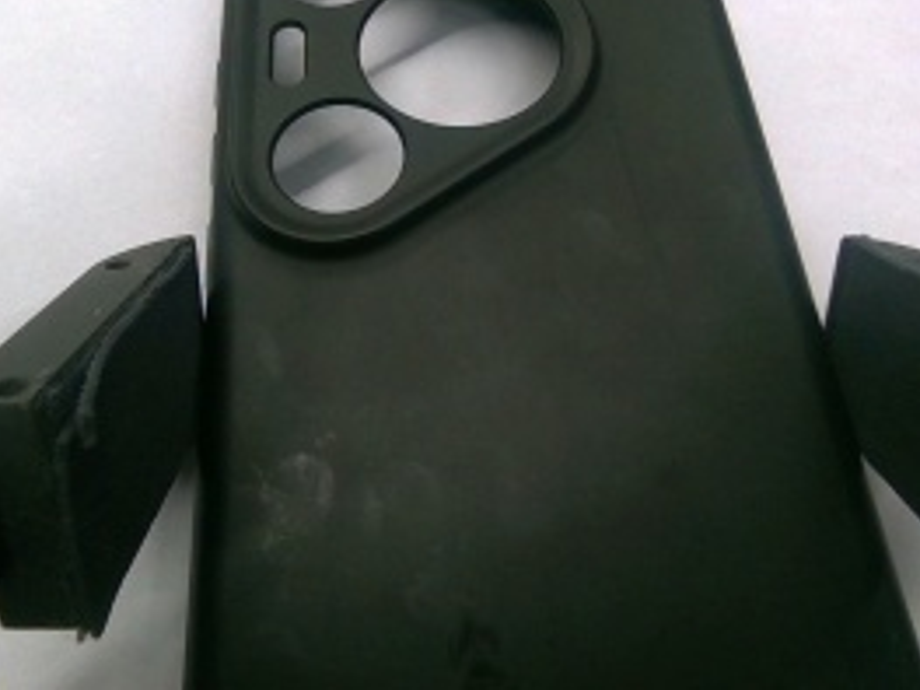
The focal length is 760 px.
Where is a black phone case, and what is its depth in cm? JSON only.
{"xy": [533, 488], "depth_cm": 7.7}
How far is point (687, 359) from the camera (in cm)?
8.3
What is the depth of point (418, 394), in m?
0.081
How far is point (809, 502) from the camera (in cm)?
7.7
